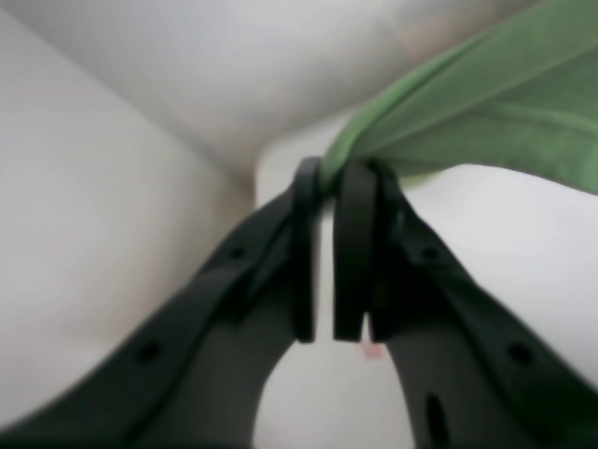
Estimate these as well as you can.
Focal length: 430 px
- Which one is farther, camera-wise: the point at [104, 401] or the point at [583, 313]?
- That's the point at [583, 313].
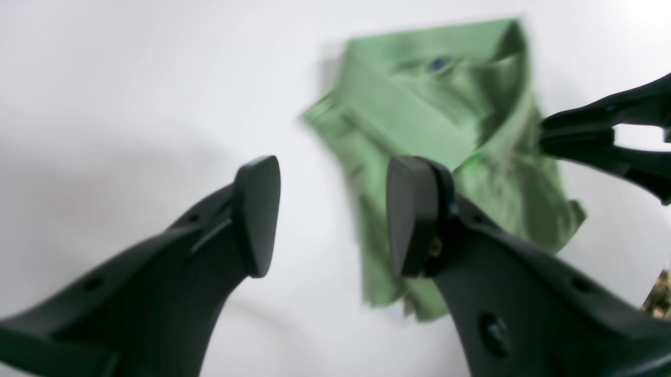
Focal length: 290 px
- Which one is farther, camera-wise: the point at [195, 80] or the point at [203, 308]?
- That's the point at [195, 80].
